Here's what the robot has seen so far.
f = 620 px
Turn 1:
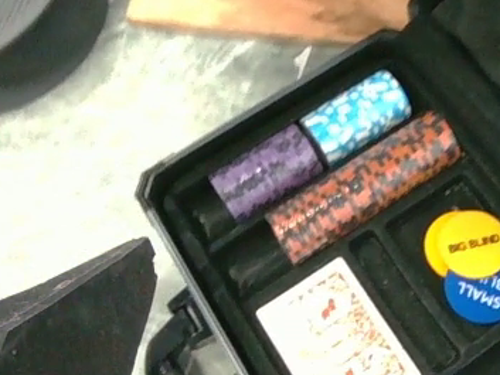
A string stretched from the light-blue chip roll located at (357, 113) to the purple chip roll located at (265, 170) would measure 73 millimeters.
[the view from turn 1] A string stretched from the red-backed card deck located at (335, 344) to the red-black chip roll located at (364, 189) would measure 99 millimeters.
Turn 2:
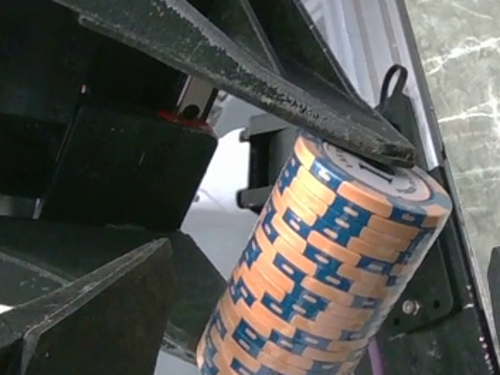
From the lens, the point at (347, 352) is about 145 millimeters away.
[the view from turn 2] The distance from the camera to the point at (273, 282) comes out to 141 millimeters.
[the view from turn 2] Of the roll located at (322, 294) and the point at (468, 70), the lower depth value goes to the roll located at (322, 294).
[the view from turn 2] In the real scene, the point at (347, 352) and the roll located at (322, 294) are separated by 20 millimeters, point to point.
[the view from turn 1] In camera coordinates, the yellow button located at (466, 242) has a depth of 389 millimeters.
